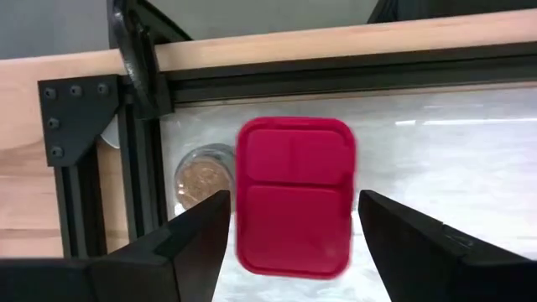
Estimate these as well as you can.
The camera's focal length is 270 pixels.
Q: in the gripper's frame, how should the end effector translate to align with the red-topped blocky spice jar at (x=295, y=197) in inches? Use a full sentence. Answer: The gripper is lined up with the red-topped blocky spice jar at (x=295, y=197) once it moves 0.0 in left and 0.1 in up.
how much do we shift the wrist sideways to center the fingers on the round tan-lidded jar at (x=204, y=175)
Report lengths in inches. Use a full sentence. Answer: Laterally, the round tan-lidded jar at (x=204, y=175) lies away from the gripper tips by 1.7 in left.
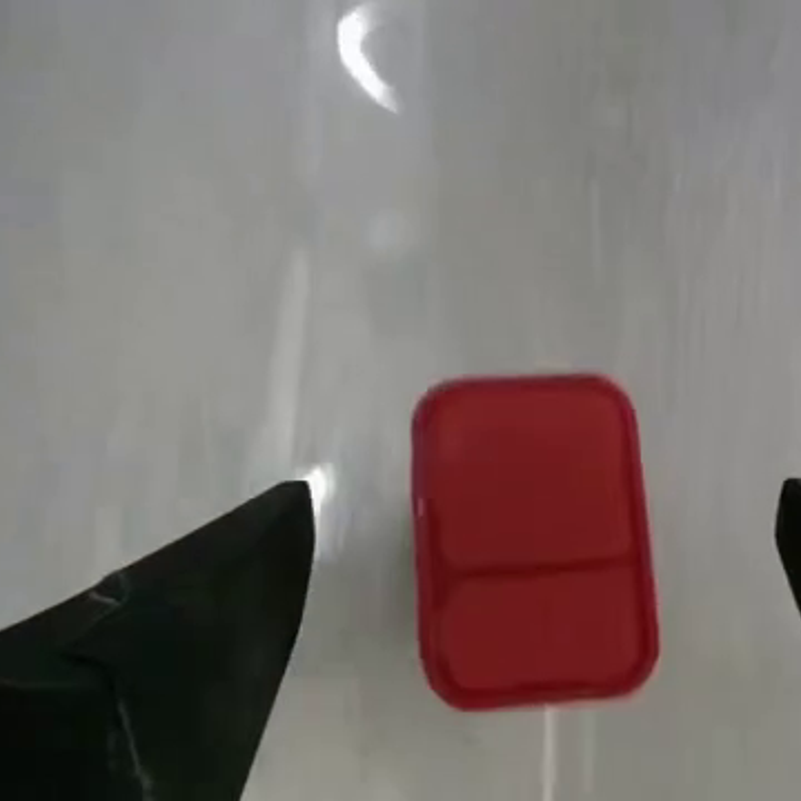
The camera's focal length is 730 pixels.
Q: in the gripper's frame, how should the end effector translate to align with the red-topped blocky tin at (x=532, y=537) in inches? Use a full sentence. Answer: The gripper is lined up with the red-topped blocky tin at (x=532, y=537) once it moves 0.1 in left and 0.8 in down.
